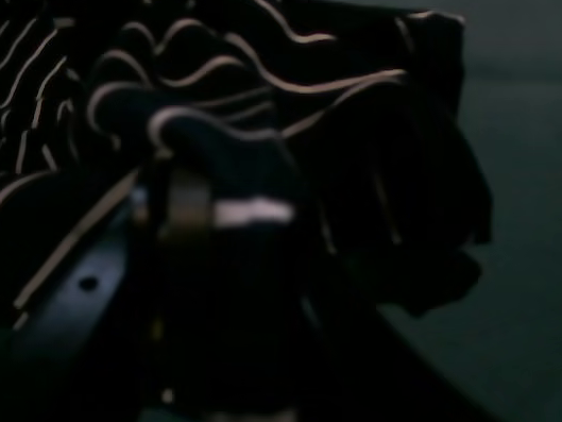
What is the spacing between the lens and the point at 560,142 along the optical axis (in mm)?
277

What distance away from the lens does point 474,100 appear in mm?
295

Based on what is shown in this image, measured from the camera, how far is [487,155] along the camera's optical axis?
0.924ft

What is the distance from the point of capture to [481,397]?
241 millimetres

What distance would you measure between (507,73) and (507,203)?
0.069 m

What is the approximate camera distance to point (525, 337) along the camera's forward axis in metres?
0.247

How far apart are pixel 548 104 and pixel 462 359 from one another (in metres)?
0.126

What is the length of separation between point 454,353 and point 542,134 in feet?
0.356

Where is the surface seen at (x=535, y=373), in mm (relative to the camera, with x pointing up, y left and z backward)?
(-63, -98, -240)

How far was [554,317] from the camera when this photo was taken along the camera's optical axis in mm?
248

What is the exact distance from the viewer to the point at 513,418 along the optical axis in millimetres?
235

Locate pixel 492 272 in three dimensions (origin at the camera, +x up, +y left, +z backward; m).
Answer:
(-0.026, -0.088, -0.259)

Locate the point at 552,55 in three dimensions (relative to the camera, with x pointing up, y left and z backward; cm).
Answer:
(7.4, -12.7, -29.6)

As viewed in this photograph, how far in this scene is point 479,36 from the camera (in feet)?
1.014

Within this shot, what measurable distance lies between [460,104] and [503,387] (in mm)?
133

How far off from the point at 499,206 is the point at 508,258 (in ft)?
0.080

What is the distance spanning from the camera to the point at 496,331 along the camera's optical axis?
249 millimetres
